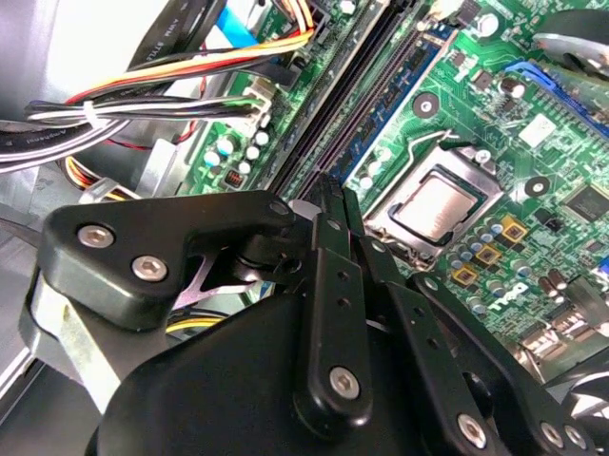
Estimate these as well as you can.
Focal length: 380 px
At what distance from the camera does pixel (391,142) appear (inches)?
7.2 inches or so.

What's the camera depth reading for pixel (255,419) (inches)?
It's 2.4 inches away.

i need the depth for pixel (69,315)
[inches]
2.9 inches.

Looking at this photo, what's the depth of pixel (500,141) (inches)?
The camera is 7.1 inches from pixel (500,141).

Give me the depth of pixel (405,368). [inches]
Approximately 3.2 inches.

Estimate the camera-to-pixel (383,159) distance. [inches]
Approximately 7.4 inches.

